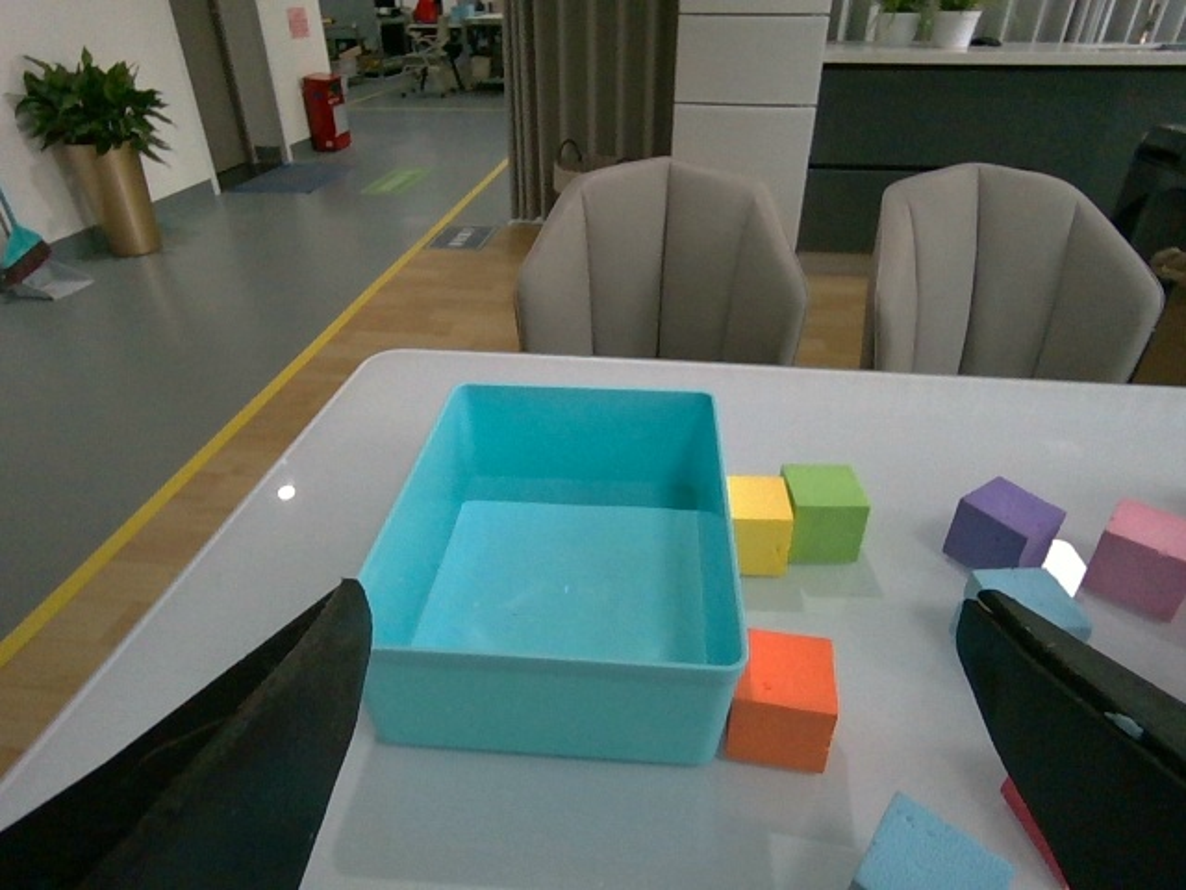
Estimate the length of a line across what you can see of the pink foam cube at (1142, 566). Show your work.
Physical size ≈ 7.9 cm
Edges: (1127, 605), (1164, 512)
Size in pixels = √((1164 - 1127)² + (605 - 512)²) = 100 px
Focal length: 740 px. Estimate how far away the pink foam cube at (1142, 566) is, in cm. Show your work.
Distance from the camera = focal length × physical size / size in pixels = 740 × 7.9 / 100 = 58.5 cm
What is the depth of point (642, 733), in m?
0.44
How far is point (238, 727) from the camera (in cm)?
7.0
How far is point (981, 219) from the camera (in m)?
1.01
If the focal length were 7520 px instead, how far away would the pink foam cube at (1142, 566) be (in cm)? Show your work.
Distance from the camera = focal length × physical size / size in pixels = 7520 × 7.9 / 100 = 594.1 cm
